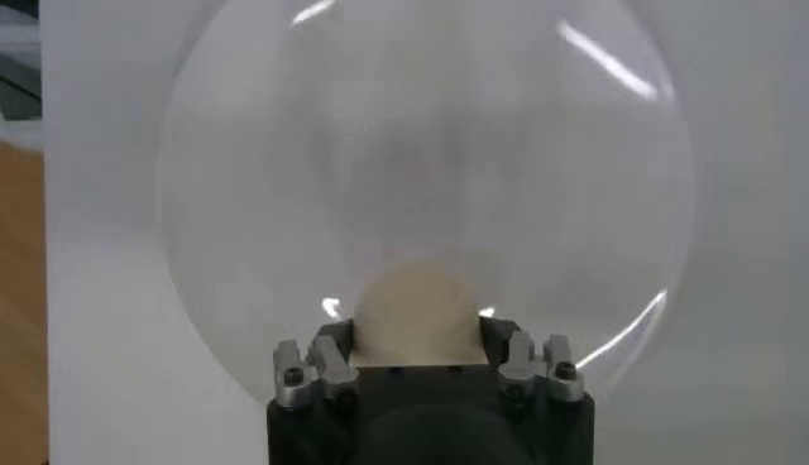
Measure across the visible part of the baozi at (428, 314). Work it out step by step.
Actual size ≈ 6.8 cm
Endpoints: (354, 314), (478, 314)
Size in pixels = 478 − 354 = 124 px
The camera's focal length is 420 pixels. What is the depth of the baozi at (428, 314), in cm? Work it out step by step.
Distance = focal length × actual size / size in pixels = 420 × 6.8 / 124 = 23.0 cm
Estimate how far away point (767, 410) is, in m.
0.28
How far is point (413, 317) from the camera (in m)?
0.23
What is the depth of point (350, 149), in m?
0.26
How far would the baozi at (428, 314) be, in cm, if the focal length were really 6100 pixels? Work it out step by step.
Distance = focal length × actual size / size in pixels = 6100 × 6.8 / 124 = 334.5 cm
